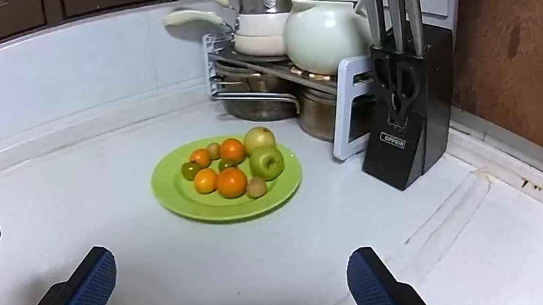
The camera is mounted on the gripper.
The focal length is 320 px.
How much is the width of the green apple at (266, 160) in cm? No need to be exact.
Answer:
5
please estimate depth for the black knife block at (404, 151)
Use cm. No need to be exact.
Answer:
40
